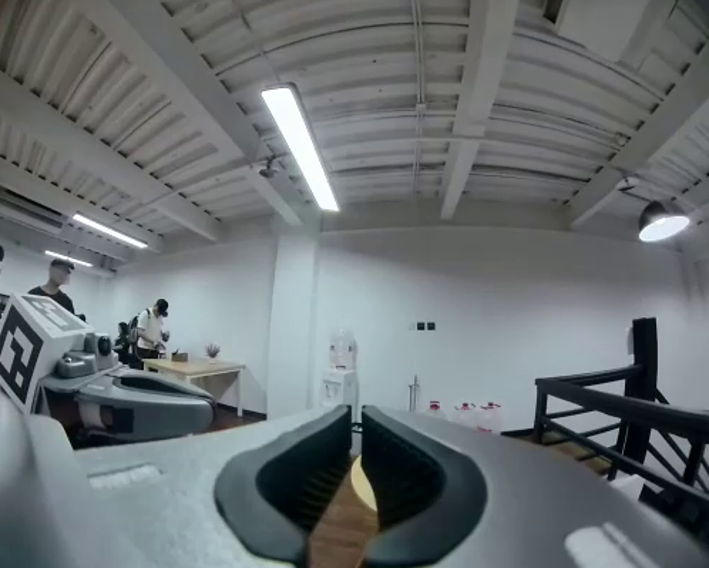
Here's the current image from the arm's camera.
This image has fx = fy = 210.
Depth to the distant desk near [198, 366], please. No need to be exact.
2.1 m.
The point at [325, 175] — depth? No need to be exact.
1.5 m.
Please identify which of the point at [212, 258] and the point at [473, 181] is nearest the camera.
The point at [473, 181].
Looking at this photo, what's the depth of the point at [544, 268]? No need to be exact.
2.2 m.
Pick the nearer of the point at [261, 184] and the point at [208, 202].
The point at [261, 184].
